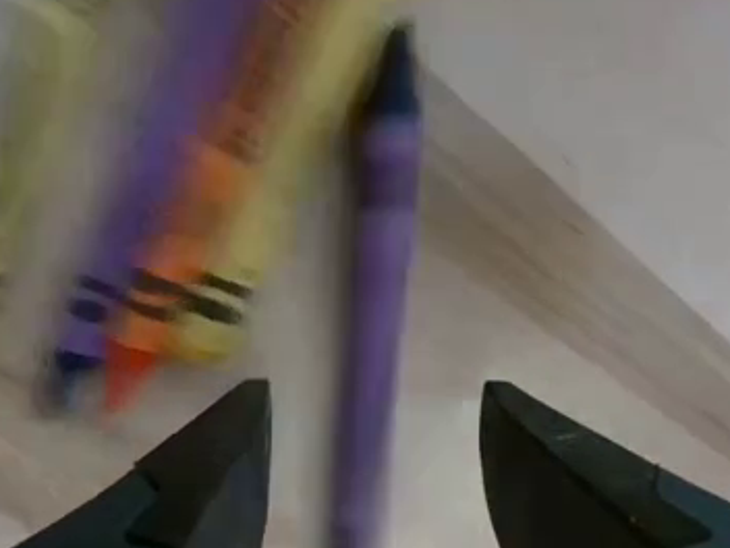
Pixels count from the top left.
Question: If this image were mirrored top-to-bottom, would the yellow crayon near <54, 7> then be to the left or right of the purple crayon near <386, 152>?
Answer: left

Question: If I'm facing the camera, should I look to my left or right of the yellow crayon near <54, 7> to find the purple crayon near <386, 152>?
Answer: left

Question: If the image centre were the origin and the x-axis pointed right, would the orange crayon near <227, 152>'s x value be positive or negative?
Answer: negative

